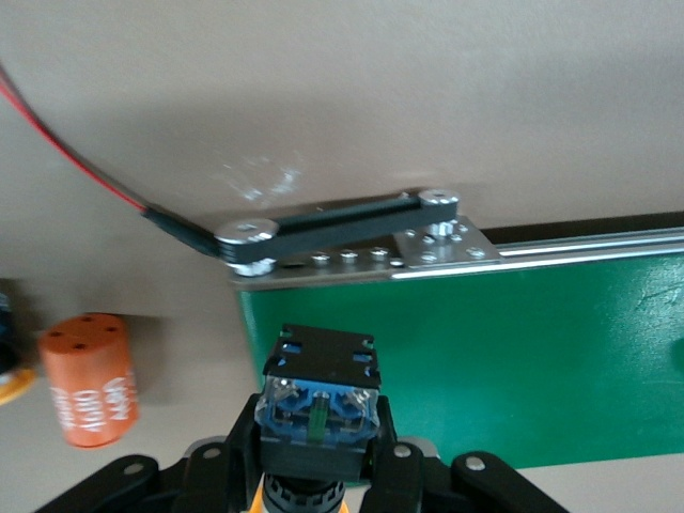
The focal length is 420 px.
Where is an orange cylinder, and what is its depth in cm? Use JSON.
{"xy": [92, 379], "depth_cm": 25.6}
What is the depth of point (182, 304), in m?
0.282
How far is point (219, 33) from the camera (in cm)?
21.3
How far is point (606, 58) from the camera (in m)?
0.229
